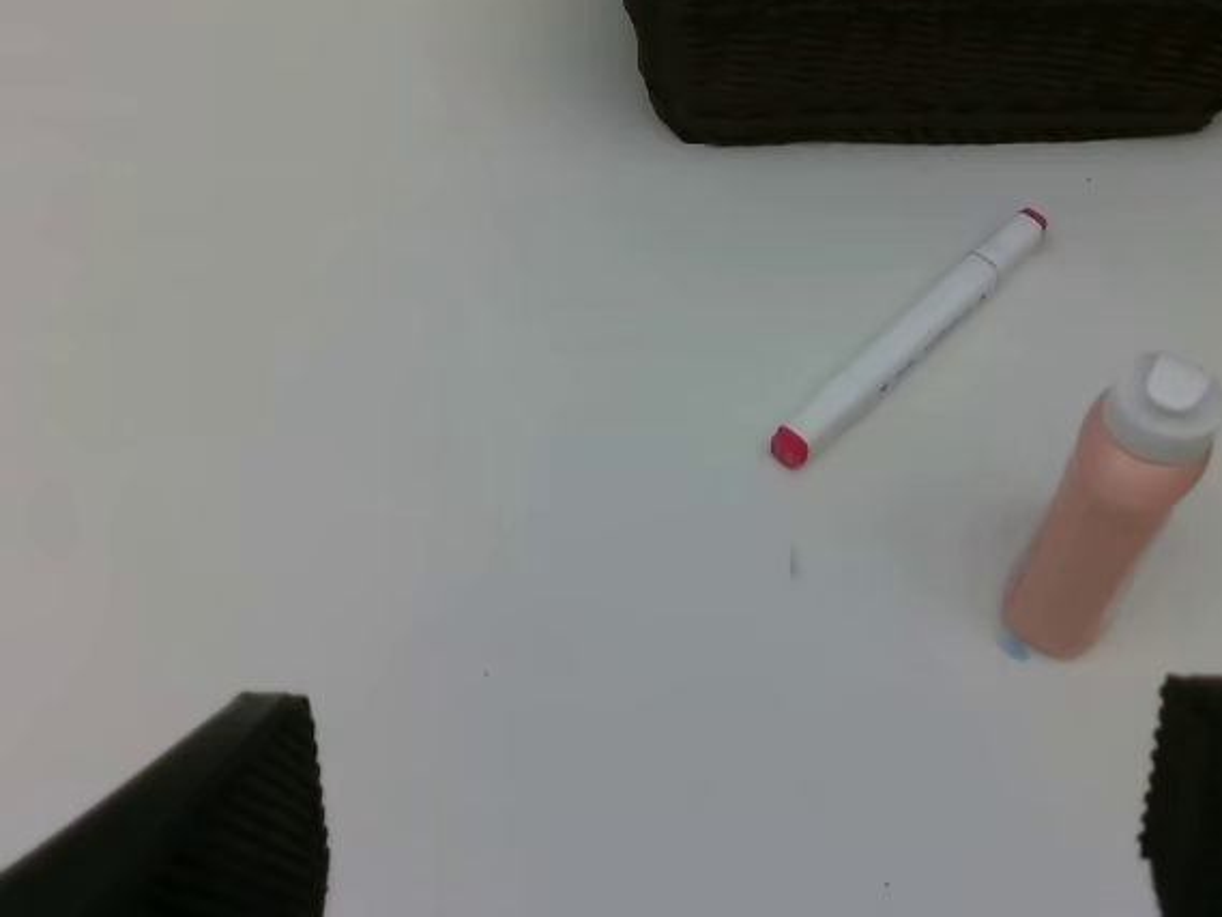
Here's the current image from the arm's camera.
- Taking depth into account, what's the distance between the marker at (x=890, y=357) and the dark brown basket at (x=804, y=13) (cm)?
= 12.1
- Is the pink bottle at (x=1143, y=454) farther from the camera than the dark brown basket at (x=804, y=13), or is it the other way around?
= dark brown basket
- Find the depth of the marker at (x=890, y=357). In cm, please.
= 45.5
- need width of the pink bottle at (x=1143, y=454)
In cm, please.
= 2.8
